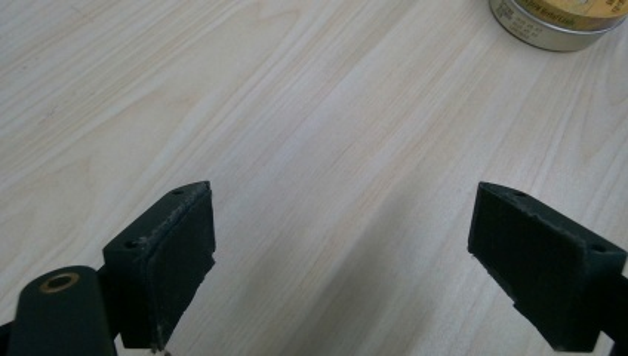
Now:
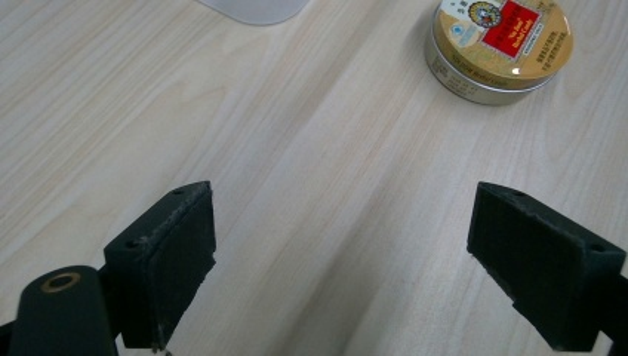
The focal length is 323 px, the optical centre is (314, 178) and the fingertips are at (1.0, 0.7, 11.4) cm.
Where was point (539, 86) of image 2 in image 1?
[607, 30]
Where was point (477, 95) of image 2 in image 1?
[541, 37]
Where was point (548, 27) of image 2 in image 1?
out of view
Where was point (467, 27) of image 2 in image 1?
out of view
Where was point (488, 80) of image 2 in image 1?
[555, 18]
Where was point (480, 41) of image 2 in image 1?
out of view
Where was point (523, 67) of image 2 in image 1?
[593, 7]
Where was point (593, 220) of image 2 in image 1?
out of view
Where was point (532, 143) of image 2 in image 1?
[589, 100]
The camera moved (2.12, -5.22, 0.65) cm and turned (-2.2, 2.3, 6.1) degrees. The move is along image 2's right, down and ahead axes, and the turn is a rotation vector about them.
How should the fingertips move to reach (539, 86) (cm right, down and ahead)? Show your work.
Match in image 1: (607, 30)
Lens distortion: small
With the camera's turn undone = (607, 30) rotated by (2.2, -2.3, -6.1) degrees = (572, -9)
Disparity in y = -9 - 86 = -95 px
Pixels from centre = -9 - 178 = -187 px
Depth = (focal length * move down - pixels from centre * move ahead) / disparity = (323 * (-5.22) - (-187) * 0.65) / (-95) = (-1686.06 - (-121.55)) / (-95) = -1564.51 / (-95) = 16.5 cm
Right of the camera ~ 11.7 cm
Down from the camera ~ -4.7 cm
From the fingertips = (right, down, depth) - fingertips = (11.7, -4.7, 16.5) - (1.0, 0.7, 11.4) = (10.7, -5.4, 5.1) cm
Is that point where the fingertips would close? no
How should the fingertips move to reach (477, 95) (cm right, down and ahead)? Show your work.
Match in image 1: (541, 37)
Lens distortion: small
With the camera's turn undone = (541, 37) rotated by (2.2, -2.3, -6.1) degrees = (510, 3)
Disparity in y = 3 - 95 = -92 px
Pixels from centre = 3 - 178 = -175 px
Depth = (focal length * move down - pixels from centre * move ahead) / disparity = (323 * (-5.22) - (-175) * 0.65) / (-92) = (-1686.06 - (-113.75)) / (-92) = -1572.31 / (-92) = 17.1 cm
Right of the camera = (x - centre x) * depth / focal length = (477 - 314) * 17.1 / 323 = 8.6 cm
Down from the camera = (y - centre y) * depth / focal length = (95 - 178) * 17.1 / 323 = -4.4 cm
From the fingertips = (right, down, depth) - fingertips = (8.6, -4.4, 17.1) - (1.0, 0.7, 11.4) = (7.6, -5.1, 5.7) cm
Is that point where the fingertips would close? no
